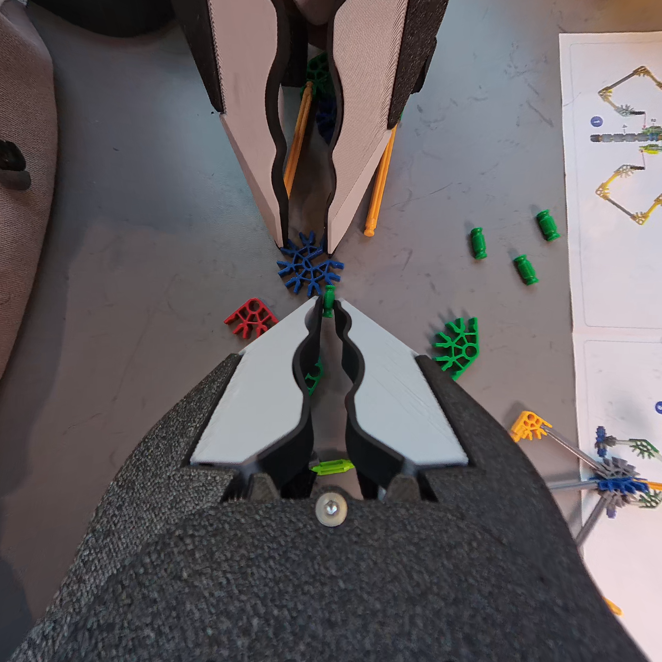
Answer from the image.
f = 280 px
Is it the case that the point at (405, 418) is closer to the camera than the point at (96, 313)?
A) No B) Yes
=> B
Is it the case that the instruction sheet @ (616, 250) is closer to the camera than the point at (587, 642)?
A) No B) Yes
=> A
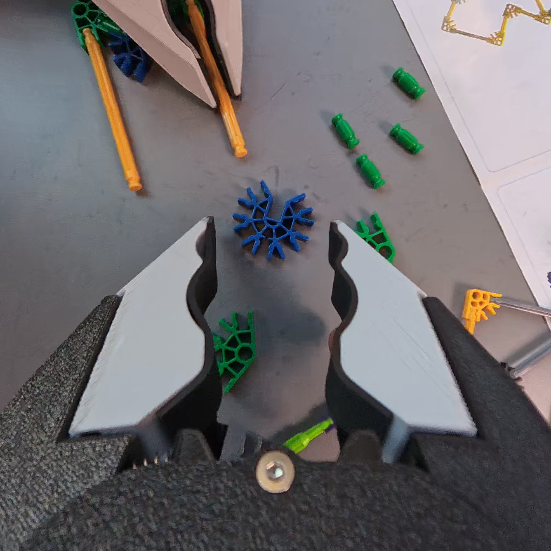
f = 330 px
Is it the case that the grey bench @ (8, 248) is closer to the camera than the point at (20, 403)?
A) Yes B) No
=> B
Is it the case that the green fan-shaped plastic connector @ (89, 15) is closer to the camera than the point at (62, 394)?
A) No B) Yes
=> A
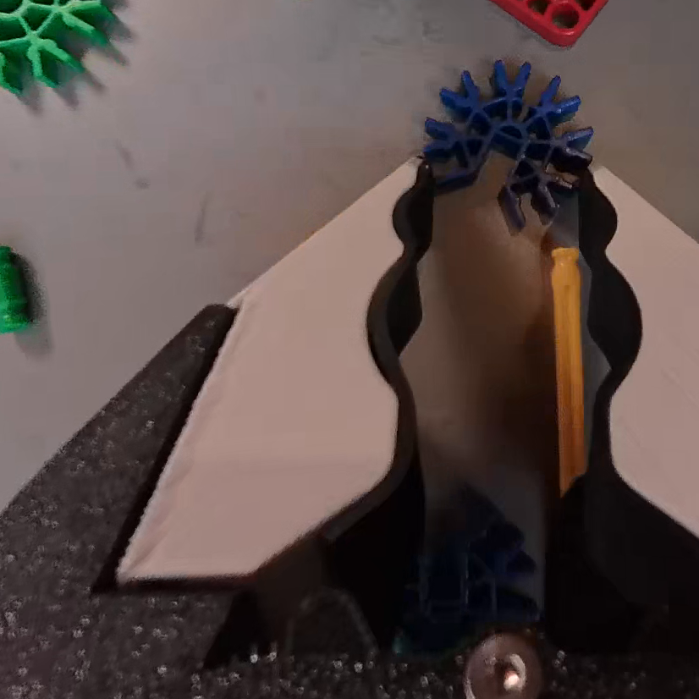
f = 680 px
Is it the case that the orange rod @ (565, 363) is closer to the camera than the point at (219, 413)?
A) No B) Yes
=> A
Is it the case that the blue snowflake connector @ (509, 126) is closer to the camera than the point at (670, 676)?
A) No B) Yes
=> A
